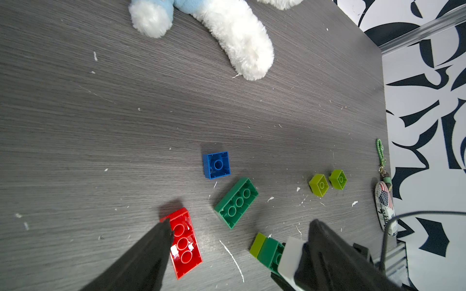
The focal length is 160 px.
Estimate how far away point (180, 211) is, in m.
0.197
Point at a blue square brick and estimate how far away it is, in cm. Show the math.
Position in the image: (216, 162)
Edges: (203, 167), (229, 163)
Size in pixels = sqrt((229 - 203)^2 + (167 - 163)^2) = 26 px
Actual size ≈ 3.6 cm
Depth = focal length * actual size / size in pixels = 160 * 3.6 / 26 = 22.2 cm
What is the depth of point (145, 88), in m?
0.203
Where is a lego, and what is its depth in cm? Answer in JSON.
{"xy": [232, 206], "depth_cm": 22.6}
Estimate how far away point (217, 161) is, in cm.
22.7
